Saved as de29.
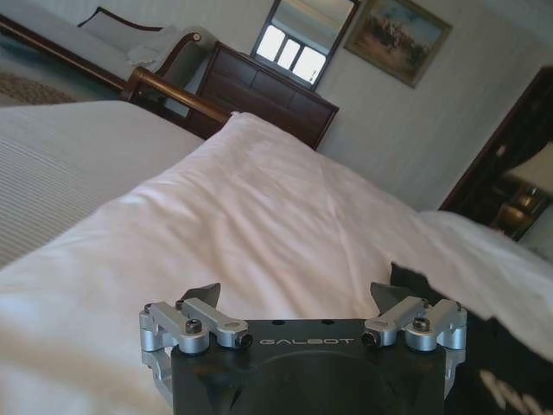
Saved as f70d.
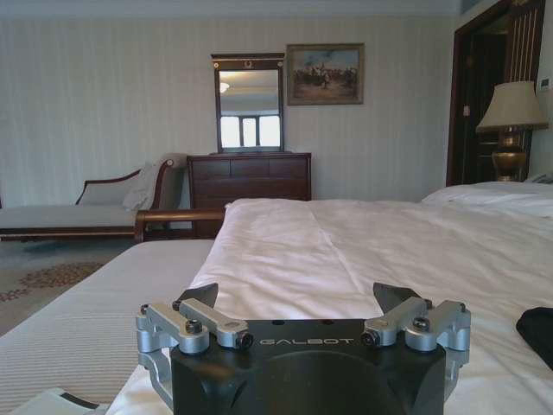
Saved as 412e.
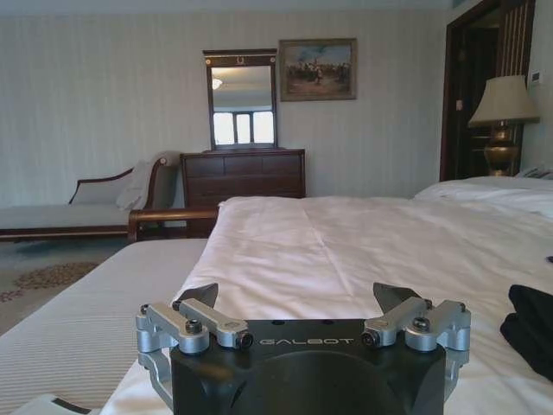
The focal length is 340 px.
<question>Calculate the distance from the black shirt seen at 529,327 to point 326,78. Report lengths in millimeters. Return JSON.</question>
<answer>{"estimate_mm": 3488}</answer>
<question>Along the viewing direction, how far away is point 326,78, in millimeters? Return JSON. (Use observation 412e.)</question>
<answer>{"estimate_mm": 3528}</answer>
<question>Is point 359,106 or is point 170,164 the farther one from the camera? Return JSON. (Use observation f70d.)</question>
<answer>{"estimate": "point 359,106"}</answer>
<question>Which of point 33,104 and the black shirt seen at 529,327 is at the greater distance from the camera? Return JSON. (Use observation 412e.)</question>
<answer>{"estimate": "point 33,104"}</answer>
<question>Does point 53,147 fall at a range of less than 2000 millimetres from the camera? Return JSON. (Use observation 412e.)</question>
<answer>{"estimate": false}</answer>
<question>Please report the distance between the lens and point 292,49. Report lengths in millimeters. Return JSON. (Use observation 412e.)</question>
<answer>{"estimate_mm": 3458}</answer>
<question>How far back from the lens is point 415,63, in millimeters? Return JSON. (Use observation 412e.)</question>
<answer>{"estimate_mm": 3572}</answer>
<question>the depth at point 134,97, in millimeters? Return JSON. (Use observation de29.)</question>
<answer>{"estimate_mm": 1489}</answer>
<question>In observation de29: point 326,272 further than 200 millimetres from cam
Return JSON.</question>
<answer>{"estimate": true}</answer>
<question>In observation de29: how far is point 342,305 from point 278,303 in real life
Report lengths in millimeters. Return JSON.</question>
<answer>{"estimate_mm": 91}</answer>
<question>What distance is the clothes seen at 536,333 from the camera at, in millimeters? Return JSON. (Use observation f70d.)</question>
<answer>{"estimate_mm": 398}</answer>
